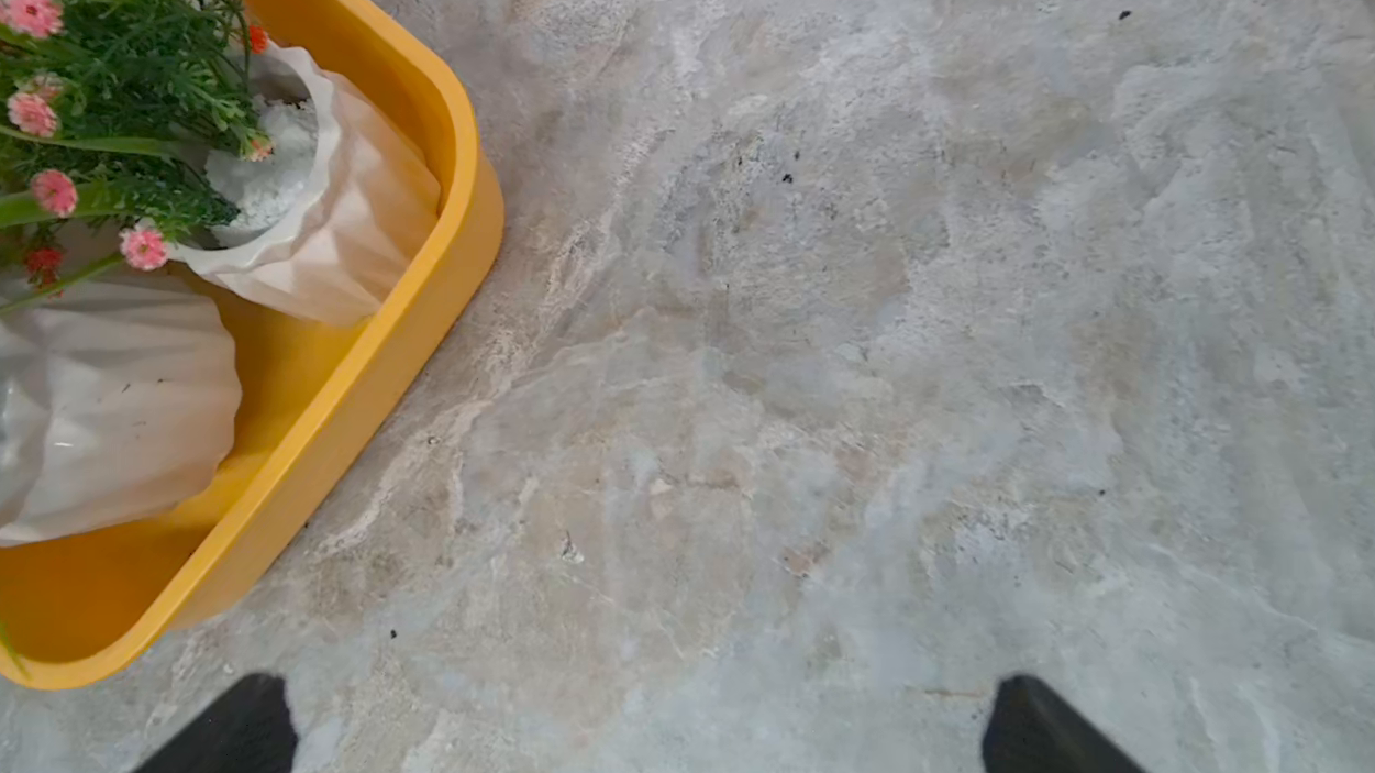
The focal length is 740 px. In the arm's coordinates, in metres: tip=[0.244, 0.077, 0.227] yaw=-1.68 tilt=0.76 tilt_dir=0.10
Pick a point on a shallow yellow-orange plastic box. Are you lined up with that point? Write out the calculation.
Shallow yellow-orange plastic box: pixel (89, 593)
Where the gripper would land if lowered straight down: (755, 581)
Error right in the picture ≈ -0.277 m
Error up in the picture ≈ -0.007 m
Picture right, in the arm's axes = (cos(yaw), sin(yaw)) = (cos(-1.68), sin(-1.68)) = (-0.109, -0.994)
Picture up, in the arm's axes = (-sin(yaw), cos(yaw)) = (0.994, -0.109)
Move = error right × picture right + error up × picture up = -0.277 × (-0.109, -0.994) + (-0.007) × (0.994, -0.109) = (0.023, 0.276) m
Goal = tip + move = (0.244, 0.077) + (0.023, 0.276) = (0.267, 0.353) m
Length of the move = √(0.023² + 0.276²) = 0.277 m
Lined up (within 0.02 m)? 0.277 ≥ 0.02, so no
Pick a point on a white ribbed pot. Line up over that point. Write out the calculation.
White ribbed pot: pixel (323, 263)
Where the gripper would land if lowered straight down: (755, 581)
Error right in the picture ≈ -0.161 m
Error up in the picture ≈ 0.112 m
Picture right, in the arm's axes = (cos(yaw), sin(yaw)) = (cos(-1.68), sin(-1.68)) = (-0.109, -0.994)
Picture up, in the arm's axes = (-sin(yaw), cos(yaw)) = (0.994, -0.109)
Move = error right × picture right + error up × picture up = -0.161 × (-0.109, -0.994) + 0.112 × (0.994, -0.109) = (0.129, 0.148) m
Goal = tip + move = (0.244, 0.077) + (0.129, 0.148) = (0.373, 0.225) m
Length of the move = √(0.129² + 0.148²) = 0.196 m
Lined up before the move (within 0.02 m)? 0.196 ≥ 0.02, so no
